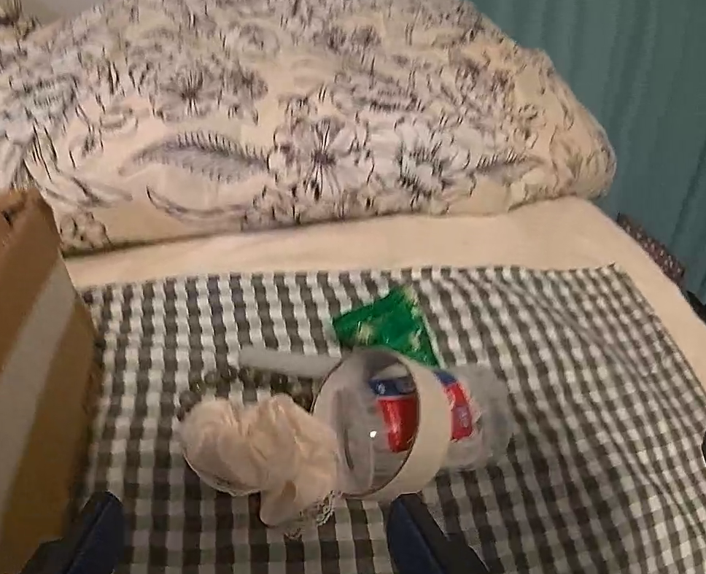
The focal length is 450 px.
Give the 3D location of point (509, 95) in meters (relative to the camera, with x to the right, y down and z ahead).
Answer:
(0.221, -0.265, 0.551)

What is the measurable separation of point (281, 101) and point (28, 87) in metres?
0.259

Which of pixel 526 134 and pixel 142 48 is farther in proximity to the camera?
pixel 526 134

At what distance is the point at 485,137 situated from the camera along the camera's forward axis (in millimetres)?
504

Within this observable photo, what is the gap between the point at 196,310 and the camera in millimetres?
345

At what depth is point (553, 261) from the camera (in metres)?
0.466

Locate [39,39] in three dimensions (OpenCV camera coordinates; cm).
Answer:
(-47.6, -45.9, 54.1)

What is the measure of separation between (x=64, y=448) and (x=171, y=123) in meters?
0.308

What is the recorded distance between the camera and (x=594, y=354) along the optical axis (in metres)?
0.346

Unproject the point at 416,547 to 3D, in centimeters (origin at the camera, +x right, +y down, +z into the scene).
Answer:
(1.7, 5.9, 9.2)

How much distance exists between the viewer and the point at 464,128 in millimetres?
490

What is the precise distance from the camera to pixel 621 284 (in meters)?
0.421

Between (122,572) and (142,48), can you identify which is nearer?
(122,572)

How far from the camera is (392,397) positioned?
22.1cm

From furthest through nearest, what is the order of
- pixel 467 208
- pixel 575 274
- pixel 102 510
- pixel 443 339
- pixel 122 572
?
1. pixel 467 208
2. pixel 575 274
3. pixel 443 339
4. pixel 122 572
5. pixel 102 510

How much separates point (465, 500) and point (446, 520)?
0.061 feet

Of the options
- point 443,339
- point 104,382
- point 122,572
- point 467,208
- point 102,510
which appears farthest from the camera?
point 467,208

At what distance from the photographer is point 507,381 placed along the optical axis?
323 mm

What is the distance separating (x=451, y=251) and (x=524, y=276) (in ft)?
0.258

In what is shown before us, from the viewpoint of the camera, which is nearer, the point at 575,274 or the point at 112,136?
the point at 112,136

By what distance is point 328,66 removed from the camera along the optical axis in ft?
1.597

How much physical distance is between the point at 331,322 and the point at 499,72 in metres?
0.471

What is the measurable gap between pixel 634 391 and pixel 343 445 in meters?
0.265
